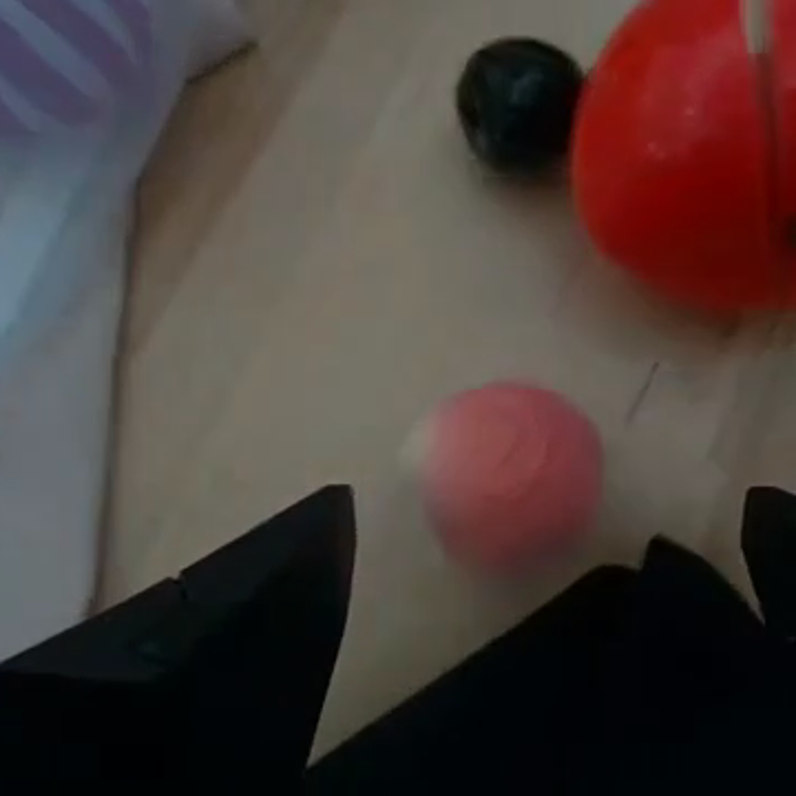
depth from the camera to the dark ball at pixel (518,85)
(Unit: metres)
0.129

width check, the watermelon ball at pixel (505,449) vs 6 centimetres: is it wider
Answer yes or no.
no

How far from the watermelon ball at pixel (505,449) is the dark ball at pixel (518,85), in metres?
0.067

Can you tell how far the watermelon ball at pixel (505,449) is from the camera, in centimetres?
11.3

